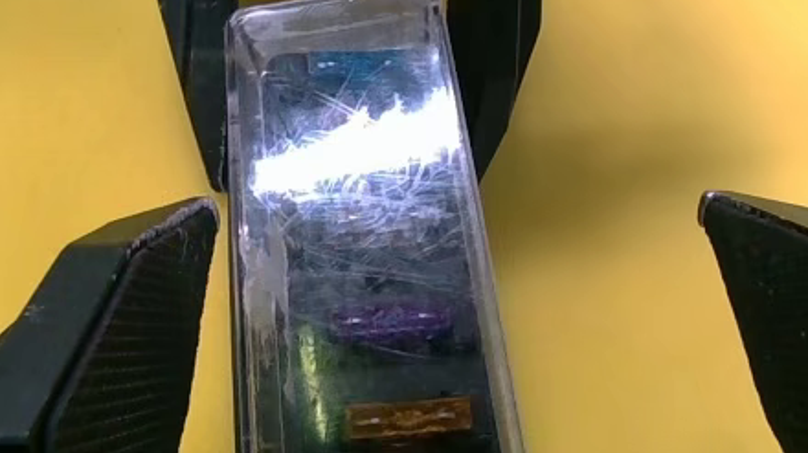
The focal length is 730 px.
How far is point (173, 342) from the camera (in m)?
0.08
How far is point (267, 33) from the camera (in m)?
0.13
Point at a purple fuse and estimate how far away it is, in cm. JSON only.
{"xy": [390, 323], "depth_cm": 11.3}
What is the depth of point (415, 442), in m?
0.11
